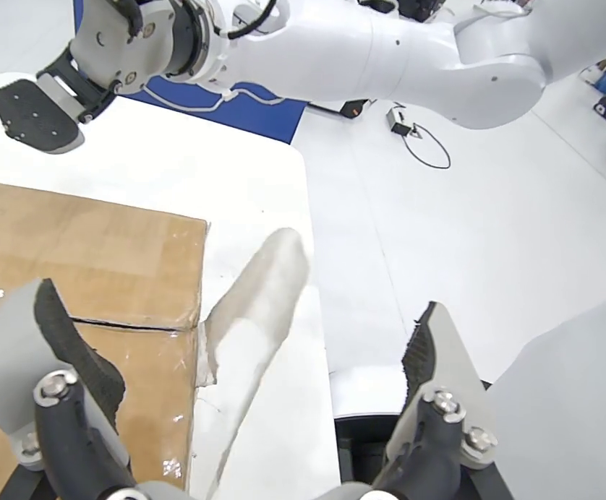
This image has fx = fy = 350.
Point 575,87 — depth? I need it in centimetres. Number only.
629.1
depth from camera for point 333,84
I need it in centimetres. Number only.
38.4
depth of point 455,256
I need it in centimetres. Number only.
196.2
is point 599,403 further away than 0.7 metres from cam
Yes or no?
No.
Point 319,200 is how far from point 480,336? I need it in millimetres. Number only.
981
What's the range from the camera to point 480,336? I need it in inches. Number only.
63.5
